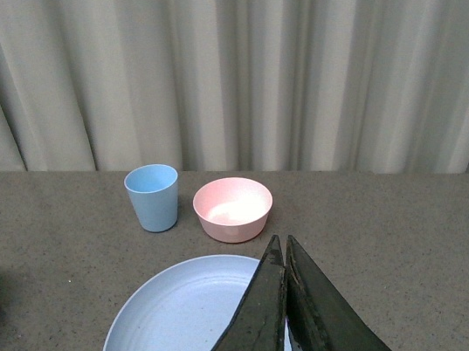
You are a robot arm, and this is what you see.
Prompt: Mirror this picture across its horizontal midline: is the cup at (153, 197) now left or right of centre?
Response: left

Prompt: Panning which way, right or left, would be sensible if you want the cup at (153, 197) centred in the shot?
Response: left

